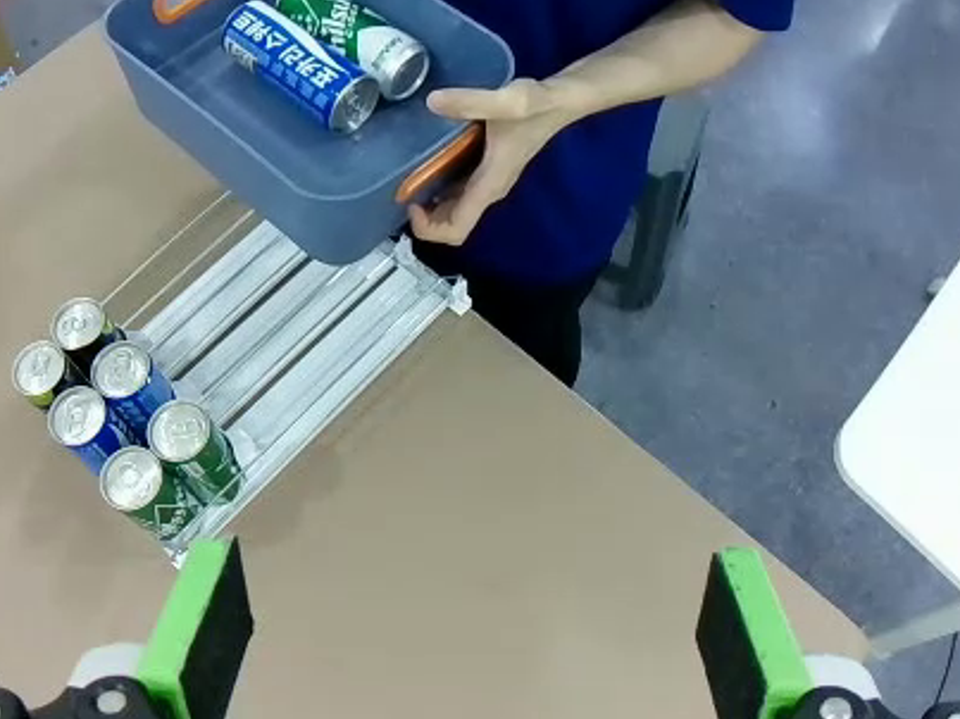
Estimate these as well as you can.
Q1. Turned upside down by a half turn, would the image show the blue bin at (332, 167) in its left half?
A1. no

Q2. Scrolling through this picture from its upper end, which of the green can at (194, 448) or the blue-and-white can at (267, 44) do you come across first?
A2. the blue-and-white can

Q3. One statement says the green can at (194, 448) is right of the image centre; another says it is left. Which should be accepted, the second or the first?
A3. the second

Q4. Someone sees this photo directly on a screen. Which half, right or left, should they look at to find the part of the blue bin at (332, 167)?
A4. left

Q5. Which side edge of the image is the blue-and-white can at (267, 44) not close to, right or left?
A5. right

